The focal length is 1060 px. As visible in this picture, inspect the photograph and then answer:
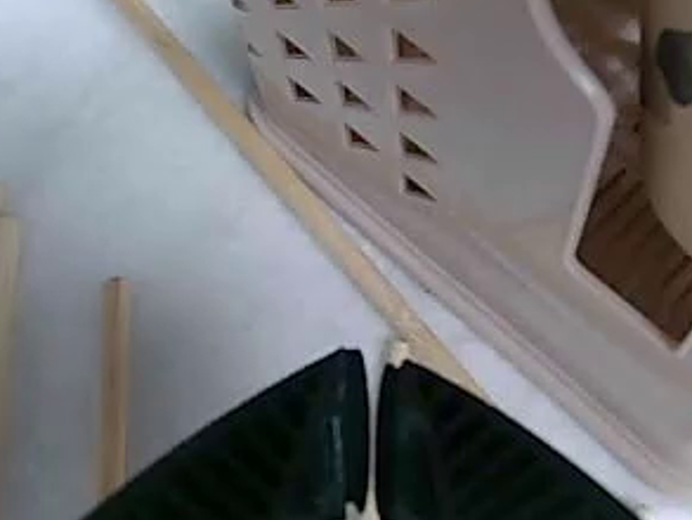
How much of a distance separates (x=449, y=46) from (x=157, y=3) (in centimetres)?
14.0

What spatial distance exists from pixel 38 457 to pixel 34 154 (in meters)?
0.071

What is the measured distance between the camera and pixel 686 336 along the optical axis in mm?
159

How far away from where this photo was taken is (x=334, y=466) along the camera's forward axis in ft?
0.411

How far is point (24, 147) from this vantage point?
0.251m

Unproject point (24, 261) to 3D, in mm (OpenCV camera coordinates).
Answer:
(-69, 0, 239)

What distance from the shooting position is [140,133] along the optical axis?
251mm

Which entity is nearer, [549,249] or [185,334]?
[549,249]

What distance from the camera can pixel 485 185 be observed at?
17.1 centimetres

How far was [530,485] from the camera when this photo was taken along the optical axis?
0.109m

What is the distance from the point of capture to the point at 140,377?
22.6 cm

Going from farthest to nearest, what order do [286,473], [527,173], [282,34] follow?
[282,34] → [527,173] → [286,473]

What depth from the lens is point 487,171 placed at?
0.166 metres

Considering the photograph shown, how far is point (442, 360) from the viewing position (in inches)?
8.73

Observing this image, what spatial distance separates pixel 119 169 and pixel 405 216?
0.073 metres

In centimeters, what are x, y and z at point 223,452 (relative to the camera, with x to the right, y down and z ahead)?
(-1.3, 2.1, 11.6)

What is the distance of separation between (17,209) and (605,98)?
15.7cm

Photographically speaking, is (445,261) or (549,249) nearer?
(549,249)

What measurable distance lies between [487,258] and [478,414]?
73 mm

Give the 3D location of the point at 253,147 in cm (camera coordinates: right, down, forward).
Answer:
(-2.1, -2.5, 24.3)

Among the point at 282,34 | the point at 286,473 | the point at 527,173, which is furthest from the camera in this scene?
the point at 282,34

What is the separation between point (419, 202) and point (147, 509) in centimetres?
10.6

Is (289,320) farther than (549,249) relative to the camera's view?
Yes
